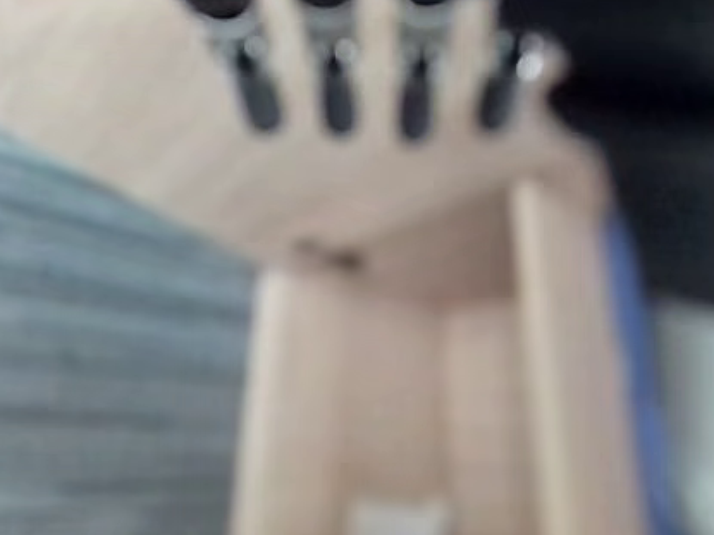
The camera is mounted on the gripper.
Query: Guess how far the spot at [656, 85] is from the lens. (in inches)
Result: About 3.0 in from the camera.
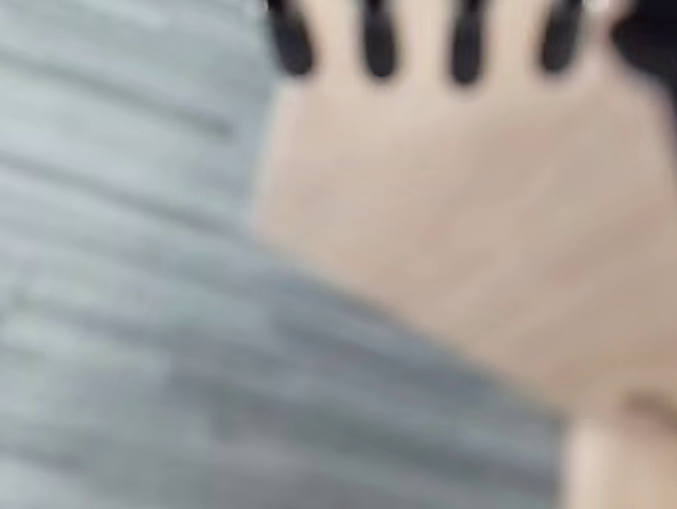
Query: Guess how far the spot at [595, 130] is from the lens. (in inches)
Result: About 10.9 in from the camera.
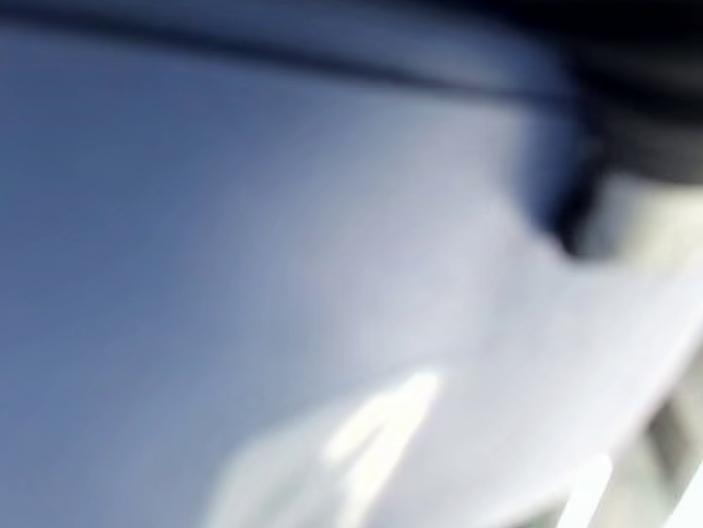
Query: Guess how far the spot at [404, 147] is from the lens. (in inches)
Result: About 2.7 in from the camera.
